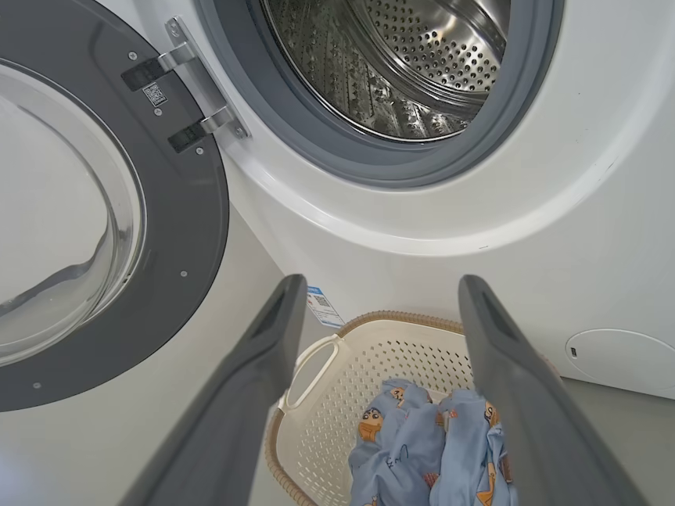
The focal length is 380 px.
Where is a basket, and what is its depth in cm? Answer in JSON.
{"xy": [393, 344], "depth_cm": 48.2}
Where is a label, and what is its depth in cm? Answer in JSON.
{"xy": [324, 311], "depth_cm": 61.7}
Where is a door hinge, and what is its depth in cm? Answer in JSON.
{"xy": [156, 66], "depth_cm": 36.6}
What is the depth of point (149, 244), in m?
0.400
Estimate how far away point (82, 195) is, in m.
0.350
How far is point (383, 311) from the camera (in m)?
0.473
